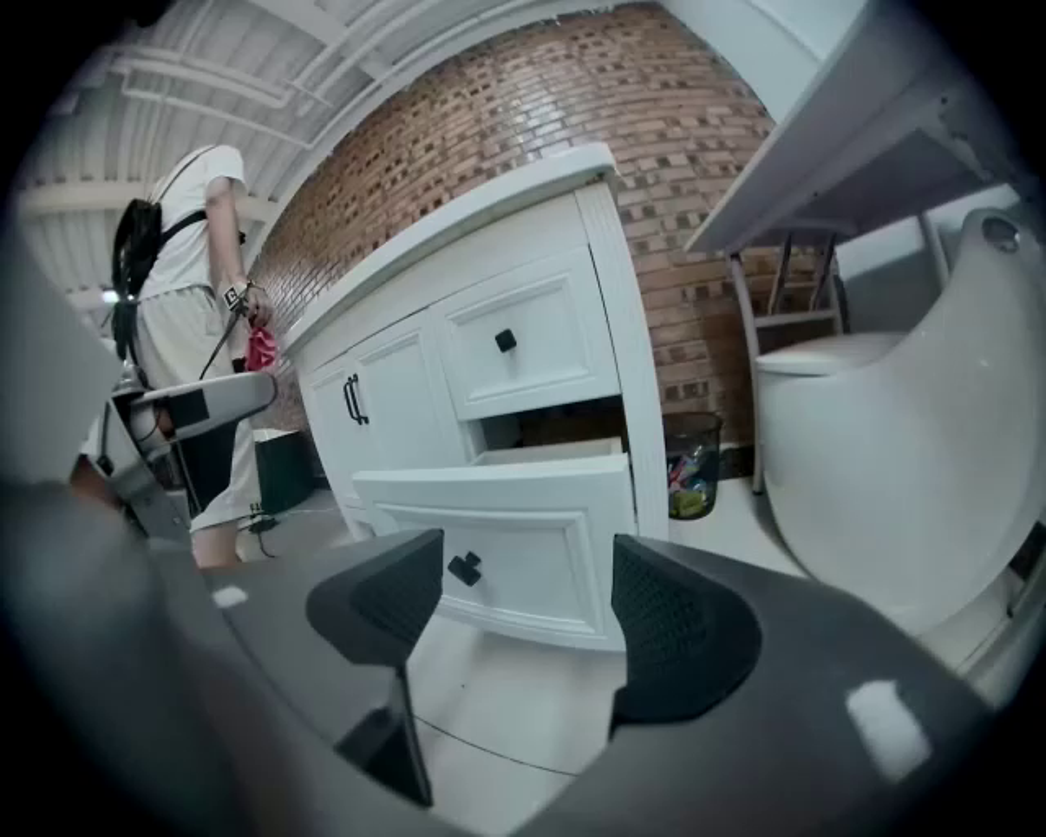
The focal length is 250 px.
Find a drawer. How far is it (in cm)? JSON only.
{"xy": [525, 339], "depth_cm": 36.7}
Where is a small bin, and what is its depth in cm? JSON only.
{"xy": [688, 496], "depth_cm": 55.3}
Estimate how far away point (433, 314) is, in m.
0.411
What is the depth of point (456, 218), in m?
0.319
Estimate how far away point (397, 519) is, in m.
0.233
